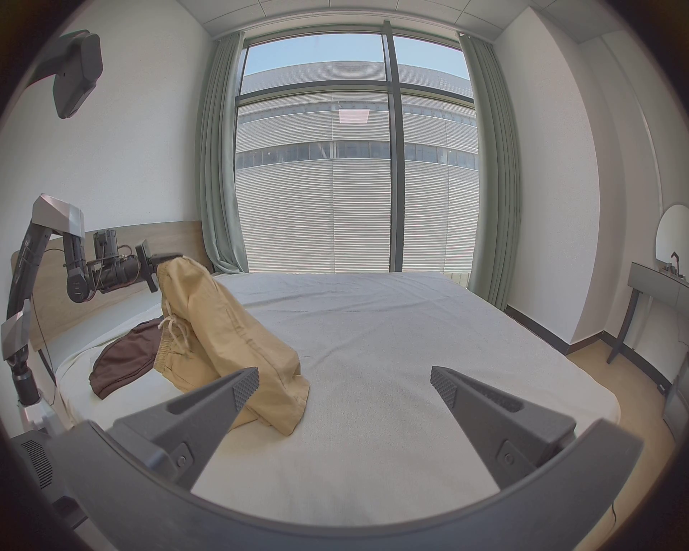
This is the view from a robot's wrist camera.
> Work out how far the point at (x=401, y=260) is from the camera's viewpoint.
Approx. 149 centimeters
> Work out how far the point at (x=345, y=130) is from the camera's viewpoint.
Approx. 134 centimeters
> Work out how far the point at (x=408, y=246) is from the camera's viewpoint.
Approx. 150 centimeters
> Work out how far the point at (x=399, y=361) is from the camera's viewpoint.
Approx. 50 centimeters
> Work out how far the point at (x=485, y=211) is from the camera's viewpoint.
Approx. 126 centimeters
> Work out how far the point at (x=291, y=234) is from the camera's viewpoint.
Approx. 155 centimeters
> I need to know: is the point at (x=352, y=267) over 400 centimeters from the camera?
No
